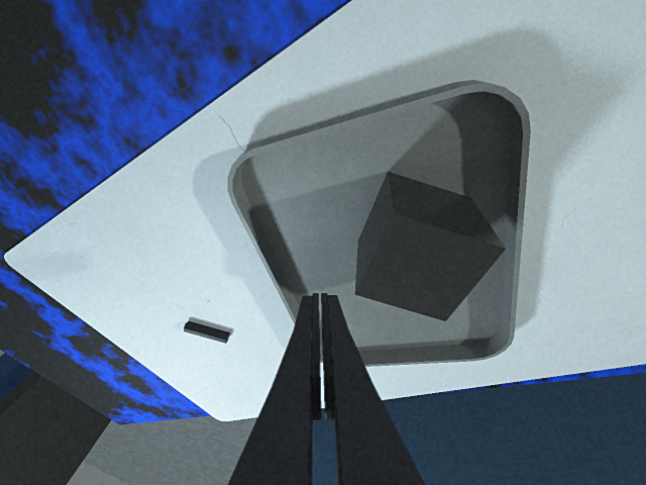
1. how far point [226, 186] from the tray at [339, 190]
The real-world distance between point [226, 186] and the tray at [339, 190] is approximately 7.1 centimetres.
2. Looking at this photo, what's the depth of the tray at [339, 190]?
In this image, the depth of the tray at [339, 190] is roughly 16.3 centimetres.
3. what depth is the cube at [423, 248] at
The estimated depth of the cube at [423, 248] from the camera is 12.0 centimetres.
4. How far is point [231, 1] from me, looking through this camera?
Relative to the camera, point [231, 1] sits at a depth of 12.5 centimetres.
